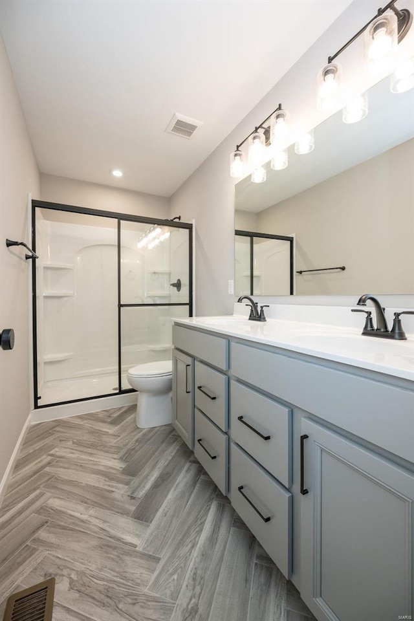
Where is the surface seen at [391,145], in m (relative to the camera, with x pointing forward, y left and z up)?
(1.04, -0.76, 0.68)

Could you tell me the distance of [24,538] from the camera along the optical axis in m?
1.10

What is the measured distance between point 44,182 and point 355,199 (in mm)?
3125

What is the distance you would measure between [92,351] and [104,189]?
1999mm

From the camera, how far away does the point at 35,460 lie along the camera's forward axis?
5.35 feet

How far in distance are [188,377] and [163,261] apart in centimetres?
159

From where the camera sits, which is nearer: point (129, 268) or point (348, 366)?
point (348, 366)

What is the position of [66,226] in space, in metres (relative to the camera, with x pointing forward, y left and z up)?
(2.99, 1.67, 0.99)

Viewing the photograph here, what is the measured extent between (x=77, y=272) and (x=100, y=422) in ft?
6.00

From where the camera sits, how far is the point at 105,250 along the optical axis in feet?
10.6

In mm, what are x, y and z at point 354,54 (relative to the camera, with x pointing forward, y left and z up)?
(1161, -679, 1178)

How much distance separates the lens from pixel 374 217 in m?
1.11

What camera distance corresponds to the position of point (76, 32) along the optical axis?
133cm

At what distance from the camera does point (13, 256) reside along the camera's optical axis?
5.28 feet

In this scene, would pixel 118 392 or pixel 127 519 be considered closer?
pixel 127 519

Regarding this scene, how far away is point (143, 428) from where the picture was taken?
204 centimetres

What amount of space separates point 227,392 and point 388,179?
1151 mm

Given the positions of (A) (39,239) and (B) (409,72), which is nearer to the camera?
(B) (409,72)

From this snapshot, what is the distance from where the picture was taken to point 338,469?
66cm

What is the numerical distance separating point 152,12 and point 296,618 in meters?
2.53

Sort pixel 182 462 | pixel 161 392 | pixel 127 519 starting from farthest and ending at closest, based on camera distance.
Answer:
pixel 161 392
pixel 182 462
pixel 127 519

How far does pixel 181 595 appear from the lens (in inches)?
34.8

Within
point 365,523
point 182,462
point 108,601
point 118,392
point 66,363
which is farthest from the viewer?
point 66,363
